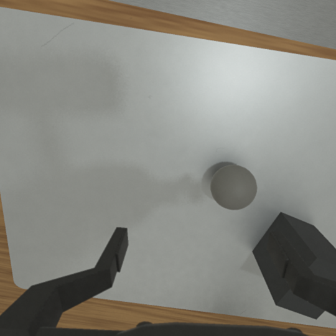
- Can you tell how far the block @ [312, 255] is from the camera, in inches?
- ~7.4in
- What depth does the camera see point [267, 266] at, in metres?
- ~0.234m
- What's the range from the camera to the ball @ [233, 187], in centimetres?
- ~19.4cm
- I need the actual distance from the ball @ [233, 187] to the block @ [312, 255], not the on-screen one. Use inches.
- ~3.4in
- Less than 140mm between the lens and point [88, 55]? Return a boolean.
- false
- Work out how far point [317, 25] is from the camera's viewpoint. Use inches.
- ~35.0in
